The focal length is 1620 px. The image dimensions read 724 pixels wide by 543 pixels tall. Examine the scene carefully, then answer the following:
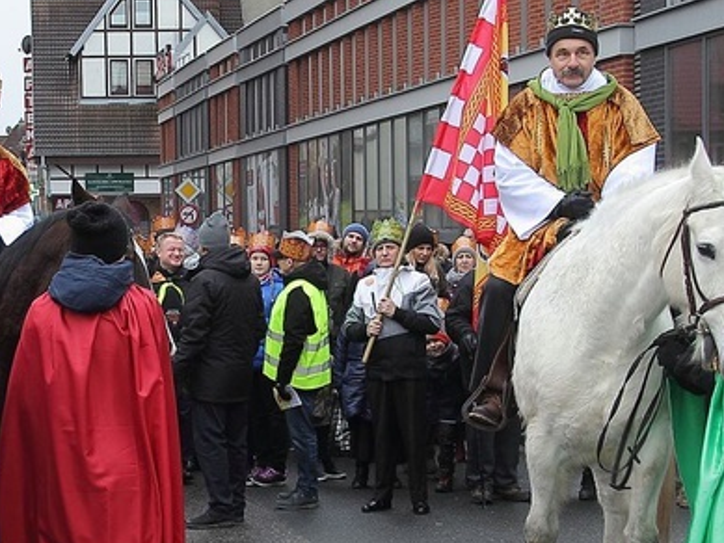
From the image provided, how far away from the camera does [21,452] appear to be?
19.7ft

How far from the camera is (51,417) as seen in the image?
19.5ft

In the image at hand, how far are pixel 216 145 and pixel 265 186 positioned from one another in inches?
310

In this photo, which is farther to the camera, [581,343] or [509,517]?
[509,517]

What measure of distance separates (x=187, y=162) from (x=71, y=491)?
54.7 m

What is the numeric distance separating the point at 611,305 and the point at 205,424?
5.77 metres

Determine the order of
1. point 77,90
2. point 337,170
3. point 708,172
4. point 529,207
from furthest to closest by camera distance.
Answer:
point 77,90 > point 337,170 > point 529,207 > point 708,172

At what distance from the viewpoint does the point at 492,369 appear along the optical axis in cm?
839

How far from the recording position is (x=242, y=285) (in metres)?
12.7

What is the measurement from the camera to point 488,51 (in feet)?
46.6

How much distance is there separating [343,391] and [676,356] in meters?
7.57

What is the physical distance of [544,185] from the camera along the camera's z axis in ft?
27.4

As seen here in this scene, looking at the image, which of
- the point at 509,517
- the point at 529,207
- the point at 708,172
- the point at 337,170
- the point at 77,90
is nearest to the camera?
the point at 708,172

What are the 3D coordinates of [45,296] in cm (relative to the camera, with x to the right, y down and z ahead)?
(-121, 9, 615)

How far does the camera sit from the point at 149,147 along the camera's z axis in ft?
223

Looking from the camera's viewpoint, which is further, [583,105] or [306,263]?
[306,263]

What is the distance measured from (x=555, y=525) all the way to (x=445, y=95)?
24.7 m

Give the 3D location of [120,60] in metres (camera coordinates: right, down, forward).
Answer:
(-10.17, -8.89, 68.29)

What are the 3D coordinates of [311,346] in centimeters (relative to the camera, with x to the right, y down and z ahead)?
(-42, 62, 1347)

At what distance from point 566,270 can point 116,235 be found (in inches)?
87.5

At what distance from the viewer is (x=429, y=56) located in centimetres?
3326

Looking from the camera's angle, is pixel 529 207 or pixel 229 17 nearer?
pixel 529 207

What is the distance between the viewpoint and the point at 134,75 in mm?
68299
